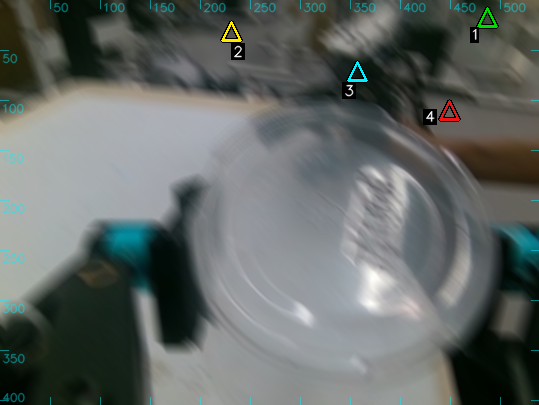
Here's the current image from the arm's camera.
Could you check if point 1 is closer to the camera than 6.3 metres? yes
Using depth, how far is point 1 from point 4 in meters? around 1.57 metres
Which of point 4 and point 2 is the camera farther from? point 2
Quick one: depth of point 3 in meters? around 0.32 metres
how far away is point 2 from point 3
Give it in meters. around 4.26 metres
